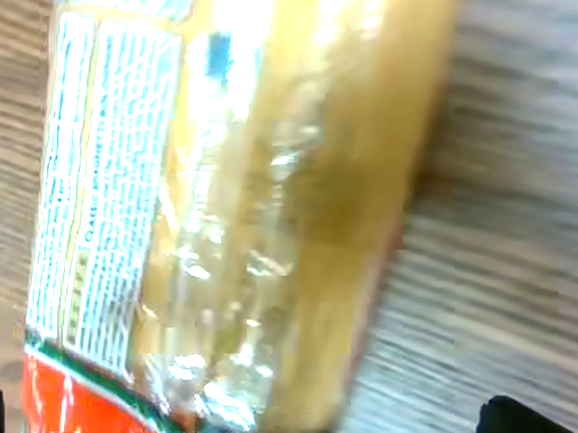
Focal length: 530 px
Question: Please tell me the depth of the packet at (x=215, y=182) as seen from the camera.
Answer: The camera is 3.9 inches from the packet at (x=215, y=182).

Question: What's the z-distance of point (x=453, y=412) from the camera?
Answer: Looks like 5.0 inches.

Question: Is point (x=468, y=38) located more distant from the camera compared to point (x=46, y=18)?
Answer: nope

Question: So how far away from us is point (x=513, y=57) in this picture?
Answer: Estimated at 4.4 inches.

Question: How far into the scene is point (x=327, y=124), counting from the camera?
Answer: 3.7 inches from the camera.

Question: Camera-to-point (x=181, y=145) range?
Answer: It's about 4.0 inches away.

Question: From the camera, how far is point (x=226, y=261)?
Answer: 4.0 inches.

